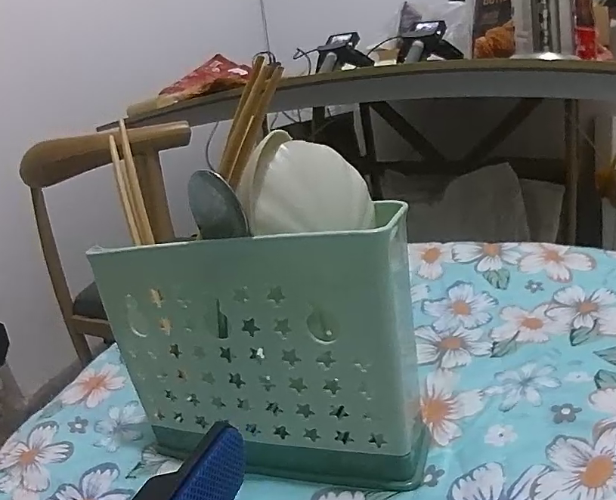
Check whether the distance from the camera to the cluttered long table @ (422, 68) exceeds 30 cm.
Yes.
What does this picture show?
A green utensil holder with chopsticks, a spoon and a pale shell-shaped item stands on a flowery tablecloth, with a wooden chair and another table behind it.
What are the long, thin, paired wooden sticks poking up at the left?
Chopsticks
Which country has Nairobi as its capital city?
Nairobi is the capital of Kenya.
